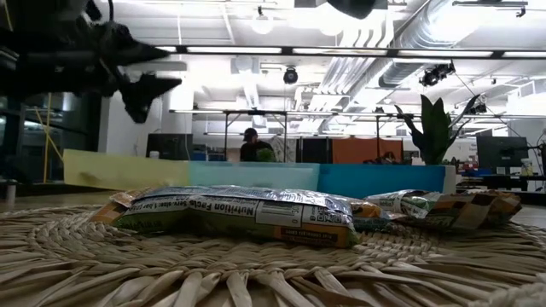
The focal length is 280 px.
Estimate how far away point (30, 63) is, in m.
0.364
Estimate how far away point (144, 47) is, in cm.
35.6
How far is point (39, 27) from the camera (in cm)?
37.1
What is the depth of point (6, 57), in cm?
37.9
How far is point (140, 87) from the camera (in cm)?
41.0
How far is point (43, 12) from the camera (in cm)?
37.4
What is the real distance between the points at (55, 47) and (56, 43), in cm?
0.8
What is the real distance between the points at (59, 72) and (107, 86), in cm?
5.4
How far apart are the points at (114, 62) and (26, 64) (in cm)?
12.9
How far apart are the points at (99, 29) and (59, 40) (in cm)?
10.7
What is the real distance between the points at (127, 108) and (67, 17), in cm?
14.8
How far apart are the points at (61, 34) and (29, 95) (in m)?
0.144
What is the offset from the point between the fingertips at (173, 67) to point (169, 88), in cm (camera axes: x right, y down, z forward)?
-1.3, 2.4, 2.0
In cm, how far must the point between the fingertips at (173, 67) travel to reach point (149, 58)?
3.6
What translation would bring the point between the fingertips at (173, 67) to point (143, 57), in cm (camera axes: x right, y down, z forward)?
-2.6, -0.3, -3.3
